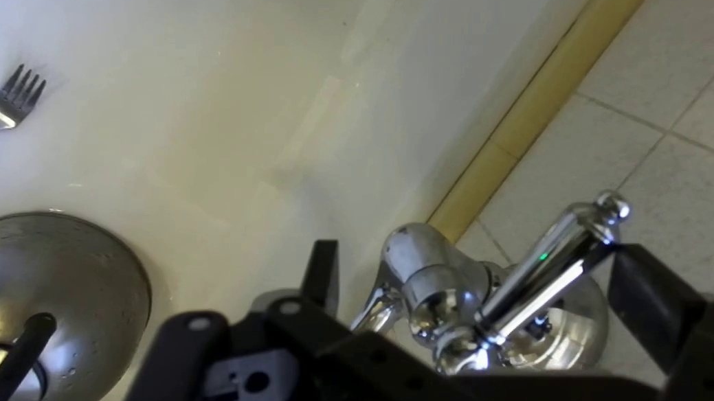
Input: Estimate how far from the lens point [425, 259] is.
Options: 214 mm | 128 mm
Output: 214 mm
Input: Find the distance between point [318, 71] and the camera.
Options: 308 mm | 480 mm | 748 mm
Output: 480 mm
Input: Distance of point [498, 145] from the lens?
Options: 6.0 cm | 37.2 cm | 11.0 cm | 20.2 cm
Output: 37.2 cm
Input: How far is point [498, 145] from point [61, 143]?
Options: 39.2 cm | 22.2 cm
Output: 39.2 cm
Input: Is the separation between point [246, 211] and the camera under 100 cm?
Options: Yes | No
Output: Yes
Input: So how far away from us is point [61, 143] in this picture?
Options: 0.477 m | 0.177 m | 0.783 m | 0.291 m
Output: 0.477 m
